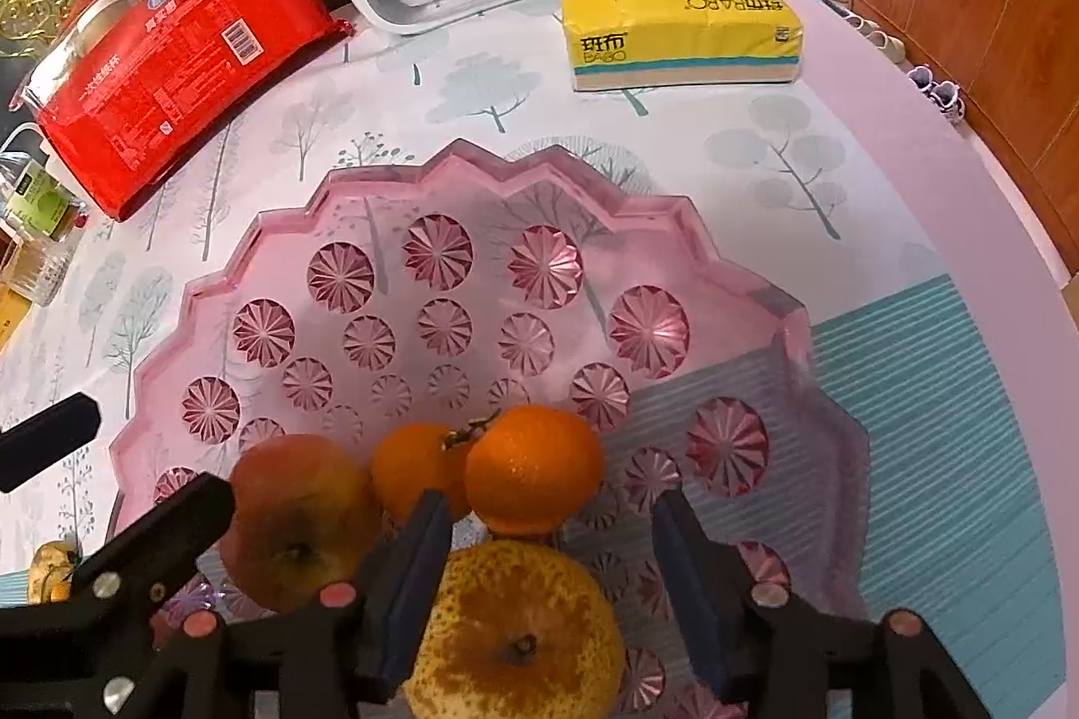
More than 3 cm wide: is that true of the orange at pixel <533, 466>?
Yes.

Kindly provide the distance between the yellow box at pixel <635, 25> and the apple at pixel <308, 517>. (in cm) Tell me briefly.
About 26.5 cm, straight-line.

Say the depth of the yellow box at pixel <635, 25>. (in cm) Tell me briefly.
Approximately 20.3 cm.

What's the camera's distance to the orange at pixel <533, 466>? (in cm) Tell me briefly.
I'd say 13.5 cm.

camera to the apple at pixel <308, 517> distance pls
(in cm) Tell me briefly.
13.6 cm, roughly.

